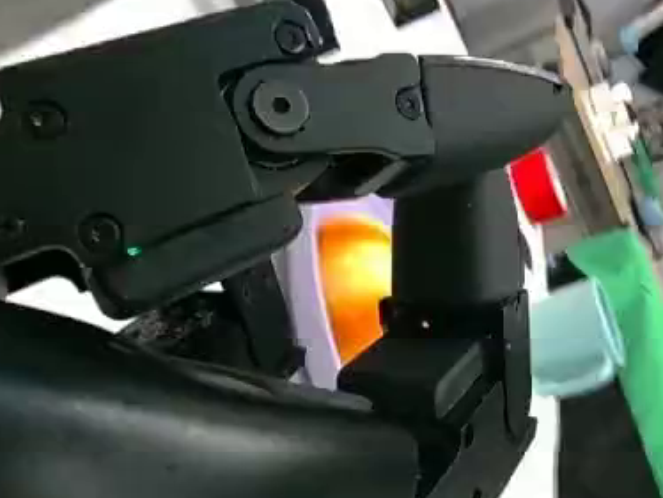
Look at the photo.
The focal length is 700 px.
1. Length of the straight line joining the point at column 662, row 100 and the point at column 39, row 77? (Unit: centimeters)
274.2 centimeters
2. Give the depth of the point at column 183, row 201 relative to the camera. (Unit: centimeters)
7.2 centimeters
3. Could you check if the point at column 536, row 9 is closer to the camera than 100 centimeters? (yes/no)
no
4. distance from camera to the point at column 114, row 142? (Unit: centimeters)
7.0 centimeters
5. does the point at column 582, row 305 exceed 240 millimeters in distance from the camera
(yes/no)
yes
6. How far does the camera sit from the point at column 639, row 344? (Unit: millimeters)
987 millimeters
